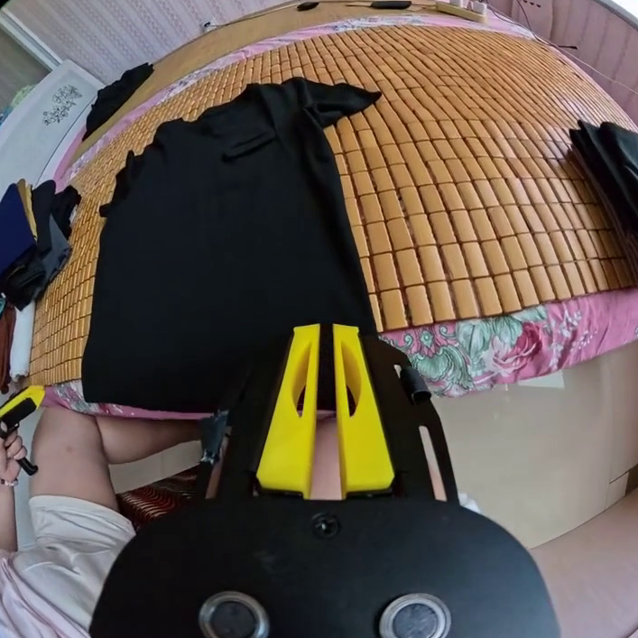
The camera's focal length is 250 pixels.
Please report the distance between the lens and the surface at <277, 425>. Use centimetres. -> Approximately 7.1 centimetres.
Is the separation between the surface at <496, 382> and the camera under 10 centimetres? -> Nope.
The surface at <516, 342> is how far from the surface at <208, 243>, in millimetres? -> About 381 millimetres apart.
